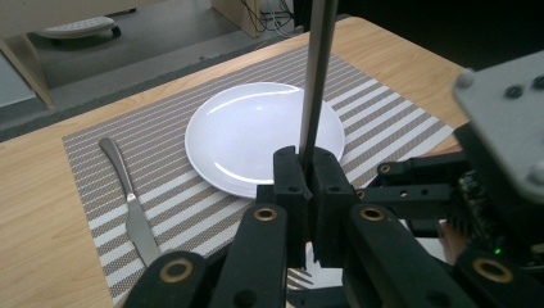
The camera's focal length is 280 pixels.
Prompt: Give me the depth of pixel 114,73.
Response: 1.449 meters

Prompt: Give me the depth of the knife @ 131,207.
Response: 0.296 meters

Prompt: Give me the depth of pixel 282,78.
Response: 0.457 meters

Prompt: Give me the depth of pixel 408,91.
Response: 0.440 meters

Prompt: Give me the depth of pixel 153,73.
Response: 1.456 meters

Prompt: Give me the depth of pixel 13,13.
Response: 1.039 meters

